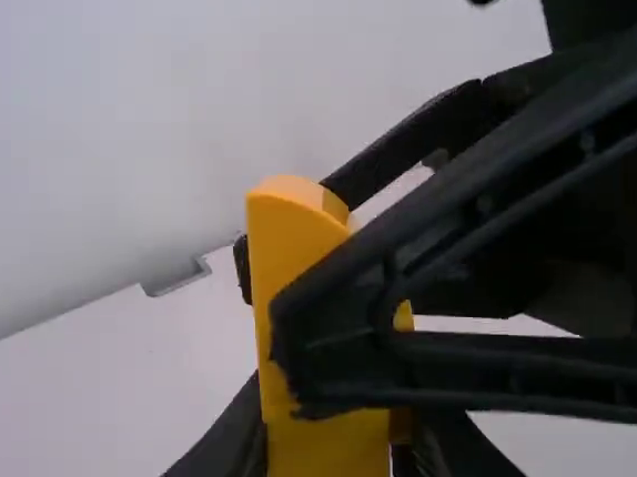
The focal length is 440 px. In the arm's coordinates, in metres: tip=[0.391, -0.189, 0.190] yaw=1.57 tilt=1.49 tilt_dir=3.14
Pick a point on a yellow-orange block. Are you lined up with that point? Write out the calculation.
Yellow-orange block: at (292, 246)
Spot straight below the gripper: (342, 372)
Error right in the picture ≈ -0.008 m
Error up in the picture ≈ -0.013 m (measured in the arm's xy plane; from this camera angle, the point appears above the landing spot)
Picture right, in the arm's axes = (cos(yaw), sin(yaw)) = (cos(1.57), sin(1.57)) = (0.001, 1.000)
Picture up, in the arm's axes = (-sin(yaw), cos(yaw)) = (-1.000, 0.001)
Move = error right × picture right + error up × picture up = -0.008 × (0.001, 1.000) + (-0.013) × (-1.000, 0.001) = (0.013, -0.008) m
Goal = tip + move = (0.391, -0.189) + (0.013, -0.008) = (0.404, -0.197) m
Distance to move = √(0.013² + (-0.008)²) = 0.015 m
Lined up (within 0.02 m)? 0.015 < 0.02, so yes
